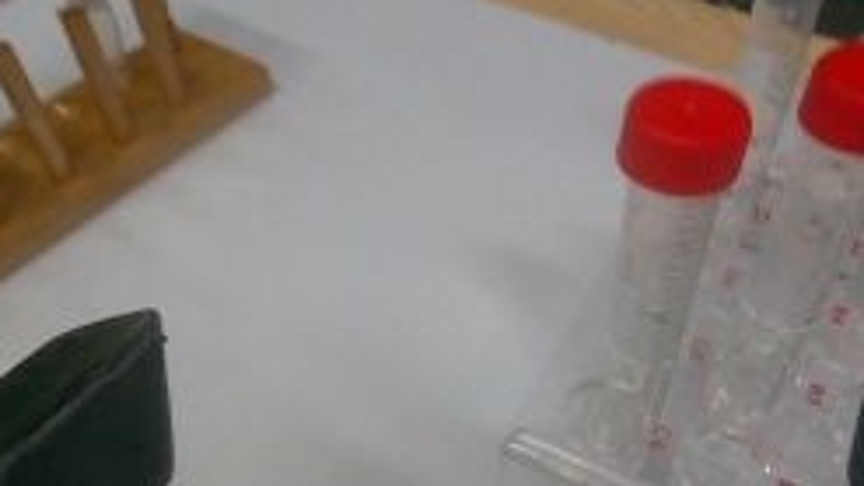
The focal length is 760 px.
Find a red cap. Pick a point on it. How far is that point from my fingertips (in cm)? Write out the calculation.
Where the fingertips would meet: at (492, 347), depth ~ 11.2 cm
Red cap: at (687, 120), depth ~ 12.3 cm
Ahead = object depth - fingertip depth = 12.3 - 11.2 = 1.1 cm
Right of the fingertips ~ 3.2 cm
Down from the fingertips ~ -3.6 cm
Total distance = sqrt(ahead**2 + right**2 + down**2) = sqrt(1.1**2 + 3.2**2 + (-3.6)**2) = 4.9 cm
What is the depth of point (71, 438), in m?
0.065
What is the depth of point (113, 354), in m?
0.074
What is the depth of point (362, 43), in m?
0.385
